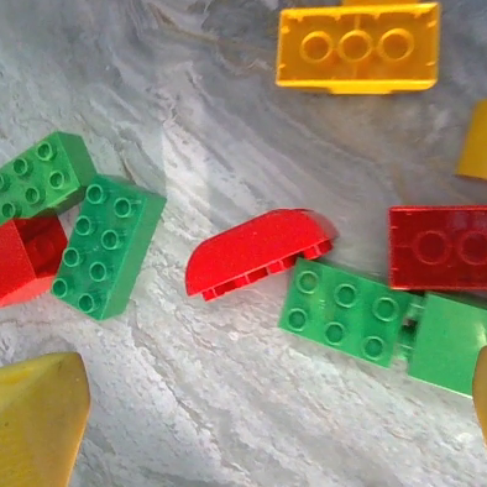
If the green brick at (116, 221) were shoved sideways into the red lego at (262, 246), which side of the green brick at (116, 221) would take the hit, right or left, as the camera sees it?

right

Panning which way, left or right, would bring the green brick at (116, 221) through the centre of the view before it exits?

left

